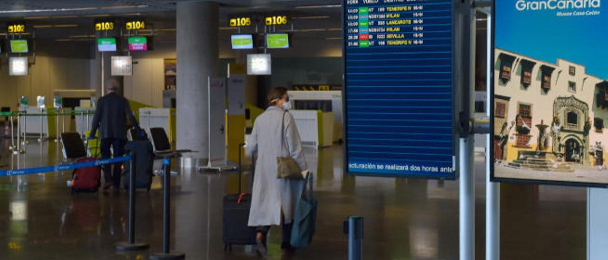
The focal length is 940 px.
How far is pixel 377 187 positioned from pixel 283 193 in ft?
21.0

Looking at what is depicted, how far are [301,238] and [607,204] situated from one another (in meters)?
4.60

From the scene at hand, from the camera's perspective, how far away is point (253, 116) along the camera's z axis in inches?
1172

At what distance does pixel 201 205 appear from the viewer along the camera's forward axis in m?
12.6

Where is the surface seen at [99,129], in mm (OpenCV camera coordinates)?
(-3113, -11, 14211)

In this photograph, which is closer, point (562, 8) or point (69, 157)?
point (562, 8)

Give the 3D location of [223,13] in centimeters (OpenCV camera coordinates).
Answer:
(-203, -292, 2356)

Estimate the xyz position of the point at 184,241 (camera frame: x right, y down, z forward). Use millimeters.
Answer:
(-1230, 1147, 9633)

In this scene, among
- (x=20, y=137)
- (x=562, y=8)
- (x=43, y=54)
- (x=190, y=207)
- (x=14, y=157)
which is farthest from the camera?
(x=43, y=54)

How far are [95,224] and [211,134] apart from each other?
698 centimetres

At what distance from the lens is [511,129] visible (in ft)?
13.9

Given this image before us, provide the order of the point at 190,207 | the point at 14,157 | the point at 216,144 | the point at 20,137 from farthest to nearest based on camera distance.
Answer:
the point at 20,137 > the point at 14,157 > the point at 216,144 > the point at 190,207

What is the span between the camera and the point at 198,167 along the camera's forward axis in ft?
60.3

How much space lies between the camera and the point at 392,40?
182 inches

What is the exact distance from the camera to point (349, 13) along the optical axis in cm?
479

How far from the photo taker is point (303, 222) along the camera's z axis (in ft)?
28.8

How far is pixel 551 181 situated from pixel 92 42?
129 ft

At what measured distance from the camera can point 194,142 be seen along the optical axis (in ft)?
61.4

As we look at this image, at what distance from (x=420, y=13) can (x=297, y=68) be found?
34518mm

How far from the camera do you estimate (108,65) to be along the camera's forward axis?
31766 millimetres

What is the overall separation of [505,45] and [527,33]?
0.35 ft

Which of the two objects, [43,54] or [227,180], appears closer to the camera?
[227,180]

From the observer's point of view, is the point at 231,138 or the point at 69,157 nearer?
the point at 69,157
